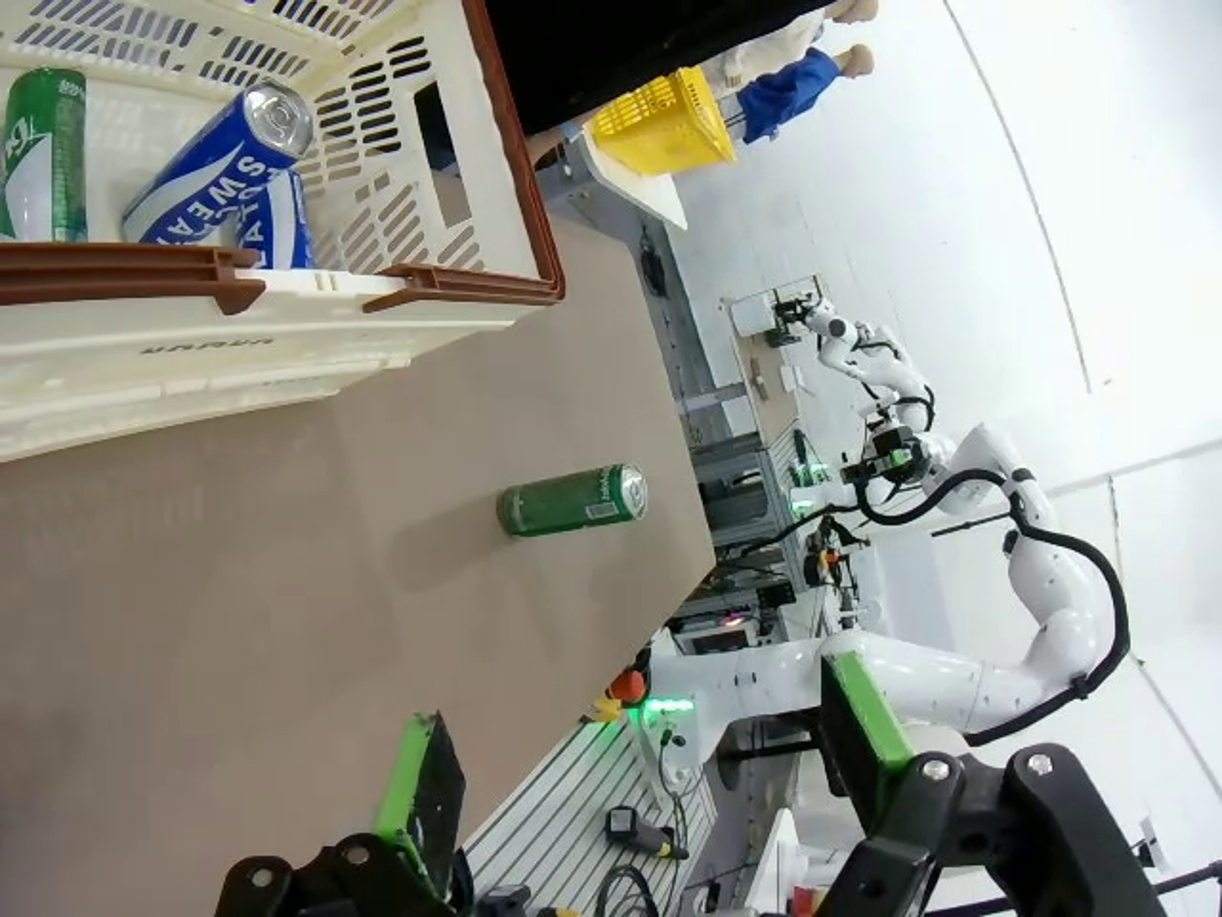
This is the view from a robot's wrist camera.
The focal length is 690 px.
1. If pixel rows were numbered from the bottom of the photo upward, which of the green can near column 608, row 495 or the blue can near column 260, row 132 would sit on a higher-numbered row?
the blue can
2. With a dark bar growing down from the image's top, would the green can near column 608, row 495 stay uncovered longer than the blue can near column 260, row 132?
yes
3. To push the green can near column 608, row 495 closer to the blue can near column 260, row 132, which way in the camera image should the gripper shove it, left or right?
left
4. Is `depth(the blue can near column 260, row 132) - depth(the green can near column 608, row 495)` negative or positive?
negative
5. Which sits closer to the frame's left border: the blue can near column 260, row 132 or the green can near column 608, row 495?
the blue can
